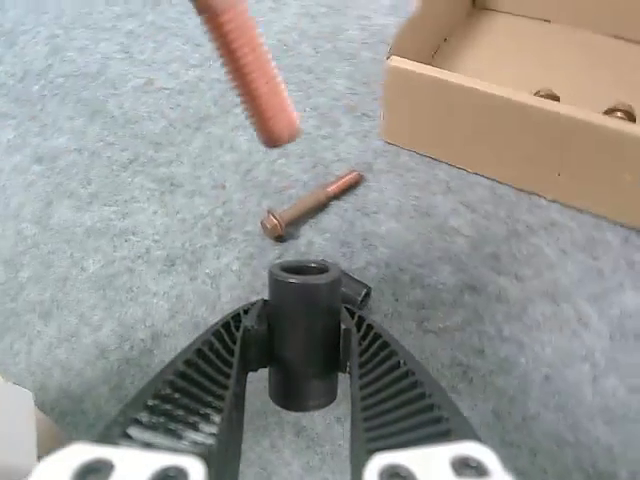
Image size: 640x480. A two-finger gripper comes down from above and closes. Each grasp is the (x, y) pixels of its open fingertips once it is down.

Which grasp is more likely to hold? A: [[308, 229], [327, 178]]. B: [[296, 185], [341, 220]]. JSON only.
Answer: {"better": "B", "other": "slips"}

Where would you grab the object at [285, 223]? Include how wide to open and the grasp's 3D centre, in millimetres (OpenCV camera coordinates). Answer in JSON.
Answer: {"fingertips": [[298, 190], [331, 220]], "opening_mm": 33, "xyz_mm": [-10, -23, 297]}

